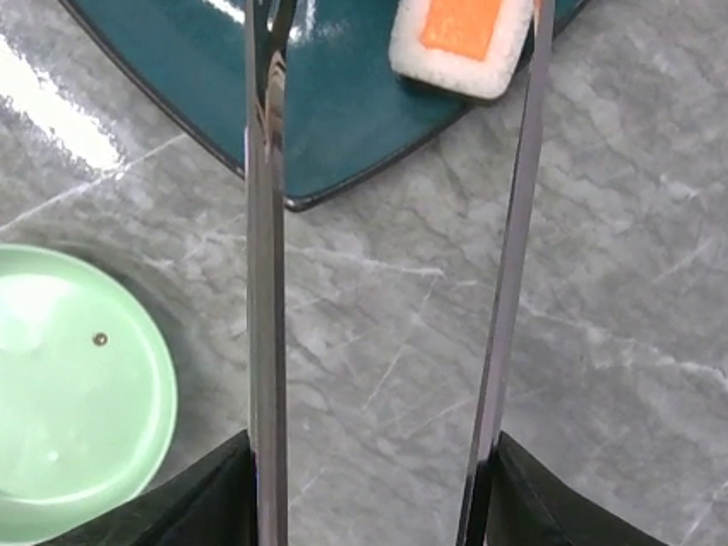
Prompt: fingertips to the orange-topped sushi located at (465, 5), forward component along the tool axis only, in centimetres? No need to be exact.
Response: Roughly 13 centimeters.

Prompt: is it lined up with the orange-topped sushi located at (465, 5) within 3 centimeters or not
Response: No

